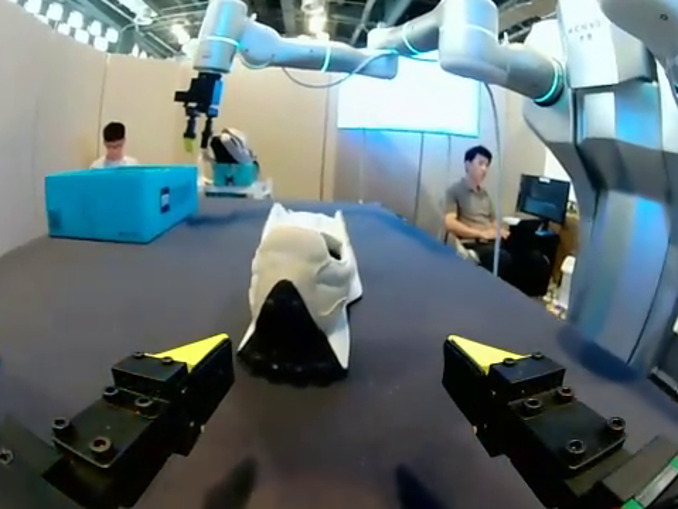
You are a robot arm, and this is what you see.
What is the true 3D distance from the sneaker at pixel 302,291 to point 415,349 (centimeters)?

Roughly 14.1 centimeters in a straight line.

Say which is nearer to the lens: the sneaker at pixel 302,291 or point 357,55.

I'd say the sneaker at pixel 302,291.

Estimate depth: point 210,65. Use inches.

It's 20.4 inches away.

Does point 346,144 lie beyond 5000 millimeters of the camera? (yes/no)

No.

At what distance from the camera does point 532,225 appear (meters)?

The camera is 1.964 meters from point 532,225.

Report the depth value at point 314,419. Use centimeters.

I'd say 18.8 centimeters.

